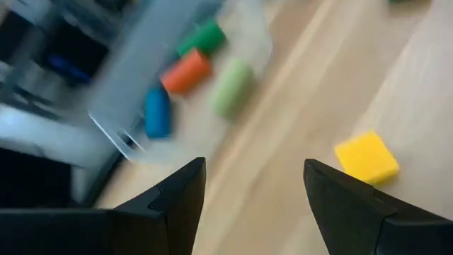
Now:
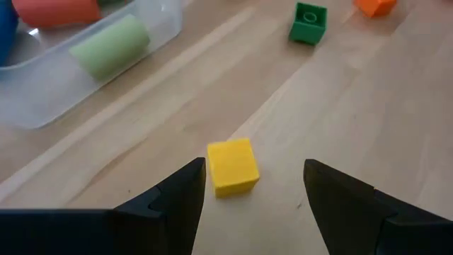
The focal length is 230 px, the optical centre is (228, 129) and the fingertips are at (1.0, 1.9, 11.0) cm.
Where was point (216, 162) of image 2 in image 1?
[347, 161]
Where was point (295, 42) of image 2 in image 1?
[400, 2]
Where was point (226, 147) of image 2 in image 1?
[353, 145]
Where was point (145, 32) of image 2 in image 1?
[248, 66]
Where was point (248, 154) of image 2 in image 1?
[378, 147]
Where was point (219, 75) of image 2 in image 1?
[323, 75]
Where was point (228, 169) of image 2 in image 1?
[361, 165]
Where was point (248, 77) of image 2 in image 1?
[354, 65]
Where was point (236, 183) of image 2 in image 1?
[374, 178]
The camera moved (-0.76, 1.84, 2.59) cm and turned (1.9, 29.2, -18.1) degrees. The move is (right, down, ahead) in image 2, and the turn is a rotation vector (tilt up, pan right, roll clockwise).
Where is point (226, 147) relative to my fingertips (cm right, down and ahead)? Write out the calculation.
Same point in image 1: (353, 145)
Lens distortion: small
With the camera's turn undone = (353, 145) rotated by (-1.9, -29.2, 18.1) degrees = (217, 167)
Disparity in y = 167 - 147 = 20 px
Pixels from centre = 167 - 129 = 38 px
Depth = (focal length * move down - pixels from centre * move ahead) / disparity = (230 * 1.84 - 38 * 2.59) / 20 = (423.2 - 98.42) / 20 = 324.78 / 20 = 16.2 cm
Right of the camera = (x - centre x) * depth / focal length = (226 - 228) * 16.2 / 230 = -0.1 cm
Down from the camera = (y - centre y) * depth / focal length = (147 - 129) * 16.2 / 230 = 1.3 cm
Offset = (right, down, depth) - fingertips = (-0.1, 1.3, 16.2) - (1.0, 1.9, 11.0) = (-1.1, -0.6, 5.2) cm
Between the fingers? no
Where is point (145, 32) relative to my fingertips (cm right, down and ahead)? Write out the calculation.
Same point in image 1: (248, 66)
Lens distortion: small
With the camera's turn undone = (248, 66) rotated by (-1.9, -29.2, 18.1) degrees = (147, 61)
Disparity in y = 61 - 32 = 29 px
Pixels from centre = 61 - 129 = -68 px
Depth = (focal length * move down - pixels from centre * move ahead) / disparity = (230 * 1.84 - (-68) * 2.59) / 29 = (423.2 - (-176.12)) / 29 = 599.32 / 29 = 20.7 cm
Right of the camera = (x - centre x) * depth / focal length = (145 - 228) * 20.7 / 230 = -7.5 cm
Down from the camera = (y - centre y) * depth / focal length = (32 - 129) * 20.7 / 230 = -8.7 cm
Offset = (right, down, depth) - fingertips = (-7.5, -8.7, 20.7) - (1.0, 1.9, 11.0) = (-8.5, -10.6, 9.7) cm
Between the fingers? no
